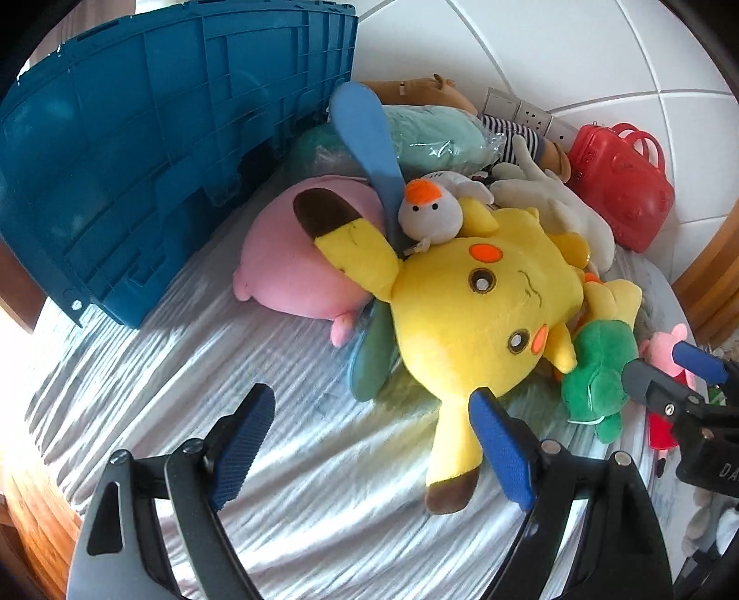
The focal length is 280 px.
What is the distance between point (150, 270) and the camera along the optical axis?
20.4 cm

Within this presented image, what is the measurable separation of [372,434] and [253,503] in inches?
4.88

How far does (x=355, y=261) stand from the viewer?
187 millimetres

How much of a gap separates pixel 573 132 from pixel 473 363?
686 mm

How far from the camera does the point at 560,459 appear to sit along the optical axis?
0.202ft

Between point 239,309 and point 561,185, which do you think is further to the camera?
point 561,185

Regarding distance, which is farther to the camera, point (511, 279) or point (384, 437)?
point (384, 437)

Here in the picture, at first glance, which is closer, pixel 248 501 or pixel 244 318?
pixel 248 501

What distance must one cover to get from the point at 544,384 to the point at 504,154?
41.0 cm

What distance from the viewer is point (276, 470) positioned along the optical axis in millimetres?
206

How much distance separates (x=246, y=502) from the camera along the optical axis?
0.609ft

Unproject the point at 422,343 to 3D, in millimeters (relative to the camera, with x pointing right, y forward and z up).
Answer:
(39, 203, -23)

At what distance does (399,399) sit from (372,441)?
4.6cm

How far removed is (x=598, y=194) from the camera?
0.41 m

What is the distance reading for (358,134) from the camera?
0.588 ft

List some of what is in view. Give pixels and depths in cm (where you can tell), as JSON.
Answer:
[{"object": "green plush", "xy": [601, 374], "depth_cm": 18.9}, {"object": "red toy case", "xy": [619, 185]}, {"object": "pink round plush", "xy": [296, 259], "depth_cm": 21.6}, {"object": "blue plastic crate", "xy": [139, 176]}, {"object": "striped cloth", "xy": [287, 462], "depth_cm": 21.1}, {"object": "small white bird", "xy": [430, 213], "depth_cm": 19.9}]

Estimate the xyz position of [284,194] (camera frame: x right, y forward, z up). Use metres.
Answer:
(-0.077, 0.235, 0.107)

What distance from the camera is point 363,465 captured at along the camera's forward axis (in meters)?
0.22
